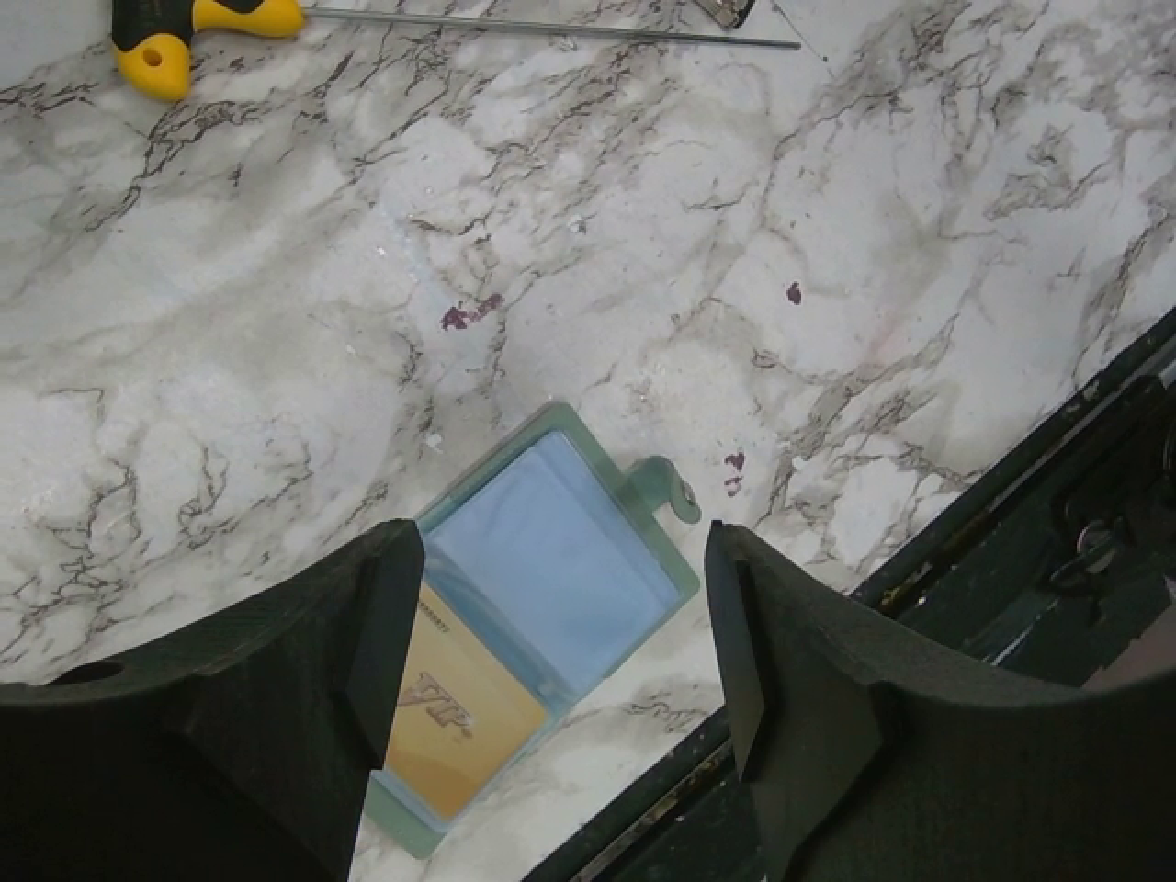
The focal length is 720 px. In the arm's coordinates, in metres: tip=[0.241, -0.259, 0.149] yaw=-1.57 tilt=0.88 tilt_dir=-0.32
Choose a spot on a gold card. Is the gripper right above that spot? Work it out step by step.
Gold card: at (467, 715)
Going straight down, the gripper lands at: (449, 480)
Offset right in the image ≈ 0.004 m
Offset up in the image ≈ -0.089 m
Image right, in the arm's axes = (cos(yaw), sin(yaw)) = (cos(-1.57), sin(-1.57)) = (0.001, -1.000)
Image up, in the arm's axes = (-sin(yaw), cos(yaw)) = (1.000, 0.001)
Move = offset right × image right + offset up × image up = 0.004 × (0.001, -1.000) + (-0.089) × (1.000, 0.001) = (-0.089, -0.004) m
New position = tip + move = (0.241, -0.259) + (-0.089, -0.004) = (0.152, -0.263) m
Distance to move = √((-0.089)² + (-0.004)²) = 0.089 m
Lined up (within 0.02 m)? 0.089 ≥ 0.02, so no
